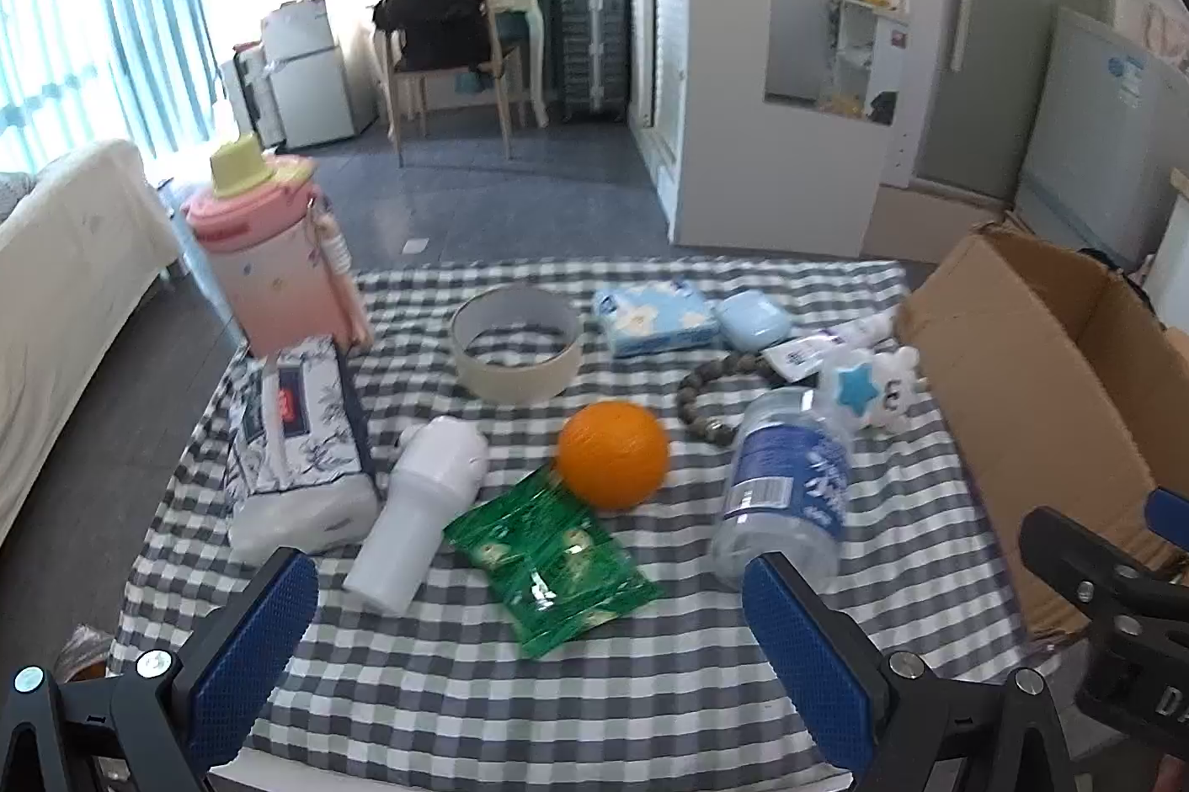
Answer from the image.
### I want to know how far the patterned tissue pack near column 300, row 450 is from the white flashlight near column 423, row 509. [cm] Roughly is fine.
7 centimetres.

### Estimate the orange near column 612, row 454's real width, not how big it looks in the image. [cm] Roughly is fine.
6 centimetres.

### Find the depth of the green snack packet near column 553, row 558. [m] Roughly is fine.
0.23 metres.

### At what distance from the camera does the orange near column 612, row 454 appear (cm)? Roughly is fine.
23 centimetres.

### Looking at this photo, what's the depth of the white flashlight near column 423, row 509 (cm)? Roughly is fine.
23 centimetres.

